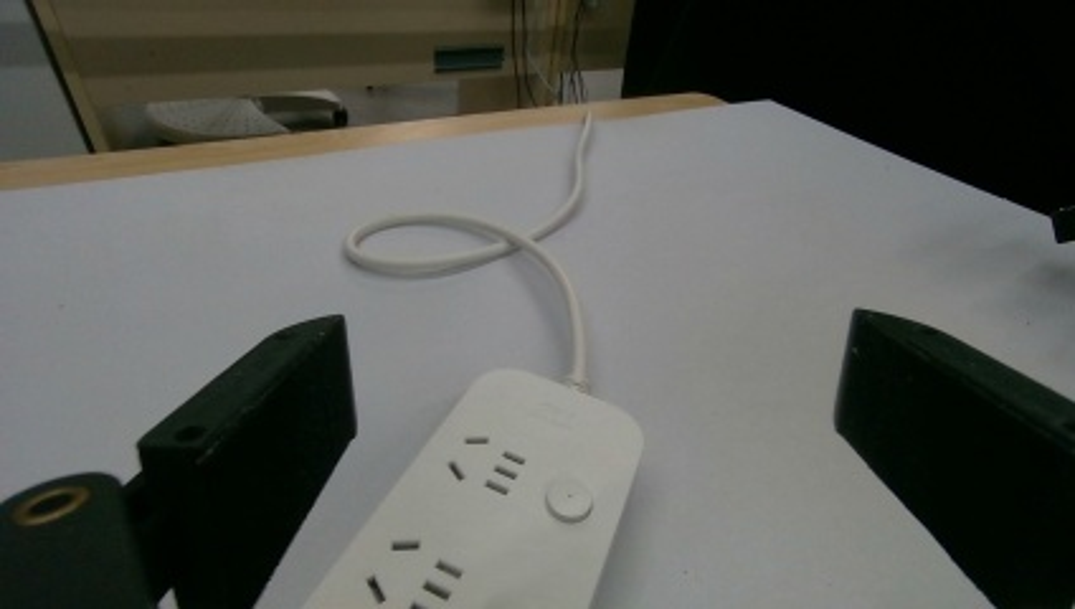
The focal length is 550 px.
What does the round button measure across? Tell me briefly.
Just about 1.4 centimeters.
Length of the straight line joining the round button at pixel (569, 498) and the power strip at pixel (488, 534)? Tell me briefly.
That's roughly 2.7 centimeters.
depth from camera for the power strip
Tell me briefly.
About 15.9 centimeters.
Tell me how far into the scene the round button sits, measured from the camera. Tell me briefly.
16.9 centimeters or so.
